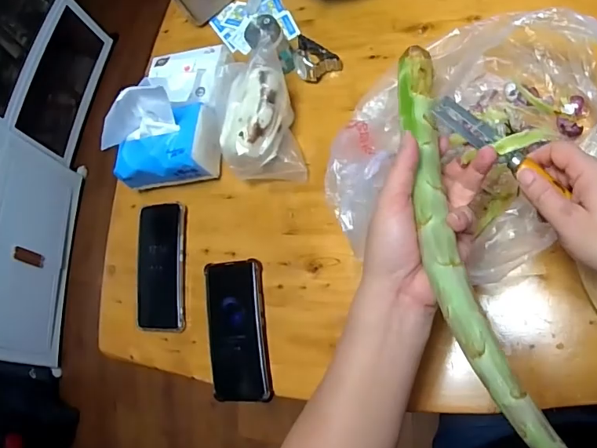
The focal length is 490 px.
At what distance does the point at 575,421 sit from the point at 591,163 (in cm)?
38.4

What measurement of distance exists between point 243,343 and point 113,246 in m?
0.266

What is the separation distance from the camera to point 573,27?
0.392 meters

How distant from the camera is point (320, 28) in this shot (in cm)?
63.7

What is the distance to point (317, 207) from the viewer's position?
0.566 metres

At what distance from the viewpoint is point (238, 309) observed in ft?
1.846

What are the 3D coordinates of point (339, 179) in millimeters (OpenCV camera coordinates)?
(40, -42, 462)

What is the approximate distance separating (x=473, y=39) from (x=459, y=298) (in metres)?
0.311

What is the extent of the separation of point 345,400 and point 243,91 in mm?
372

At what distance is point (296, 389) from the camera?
1.725 feet

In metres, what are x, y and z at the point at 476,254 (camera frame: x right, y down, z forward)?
(0.165, 0.031, 0.432)

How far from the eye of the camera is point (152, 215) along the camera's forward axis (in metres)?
0.649

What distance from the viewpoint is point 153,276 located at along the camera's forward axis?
622 mm

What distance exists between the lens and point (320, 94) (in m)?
0.612

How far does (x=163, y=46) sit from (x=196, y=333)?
463 mm

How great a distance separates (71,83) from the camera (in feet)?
5.690

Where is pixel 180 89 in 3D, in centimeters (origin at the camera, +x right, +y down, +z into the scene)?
(-16.9, -17.2, 63.4)

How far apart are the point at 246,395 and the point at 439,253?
1.066ft
